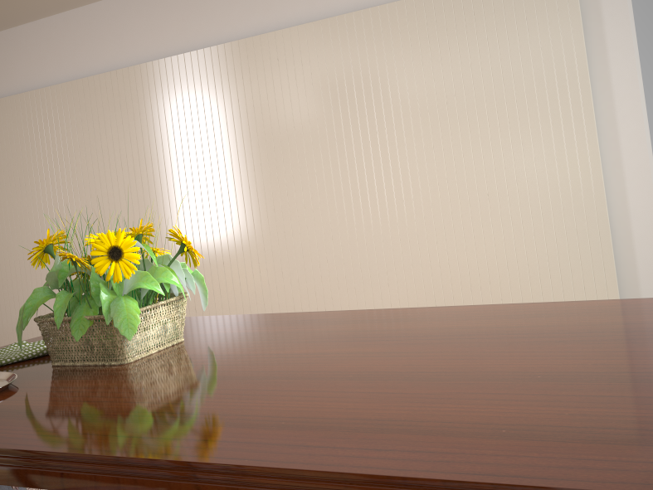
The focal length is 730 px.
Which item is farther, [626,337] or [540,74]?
[540,74]

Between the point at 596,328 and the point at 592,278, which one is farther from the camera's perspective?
the point at 592,278

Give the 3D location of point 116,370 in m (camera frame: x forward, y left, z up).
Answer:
(1.18, 0.33, -0.20)

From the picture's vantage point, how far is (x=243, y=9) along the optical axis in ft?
14.2

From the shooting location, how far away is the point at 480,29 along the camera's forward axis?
365 cm

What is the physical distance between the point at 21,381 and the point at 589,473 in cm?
91

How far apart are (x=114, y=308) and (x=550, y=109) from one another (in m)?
2.88

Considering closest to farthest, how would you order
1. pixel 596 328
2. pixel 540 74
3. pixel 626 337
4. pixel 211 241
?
pixel 626 337 → pixel 596 328 → pixel 540 74 → pixel 211 241

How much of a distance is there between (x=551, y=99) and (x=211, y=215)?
213cm

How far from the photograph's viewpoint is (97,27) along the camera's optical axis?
485 cm

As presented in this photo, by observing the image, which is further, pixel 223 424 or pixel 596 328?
pixel 596 328

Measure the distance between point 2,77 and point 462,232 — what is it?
3.63 metres

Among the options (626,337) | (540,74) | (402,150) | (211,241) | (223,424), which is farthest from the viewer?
(211,241)

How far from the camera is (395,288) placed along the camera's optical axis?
13.3 ft

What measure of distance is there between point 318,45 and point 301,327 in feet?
9.89

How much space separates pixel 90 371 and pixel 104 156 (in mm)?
3911

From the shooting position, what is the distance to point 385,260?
4052mm

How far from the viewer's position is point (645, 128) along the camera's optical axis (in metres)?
3.45

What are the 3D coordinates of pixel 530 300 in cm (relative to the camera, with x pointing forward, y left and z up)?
(373, -102, -27)

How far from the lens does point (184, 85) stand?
4.50 metres

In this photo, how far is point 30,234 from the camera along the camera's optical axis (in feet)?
17.2

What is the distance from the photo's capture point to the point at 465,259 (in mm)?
3850

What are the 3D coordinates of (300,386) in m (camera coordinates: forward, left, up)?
(0.94, 0.03, -0.18)
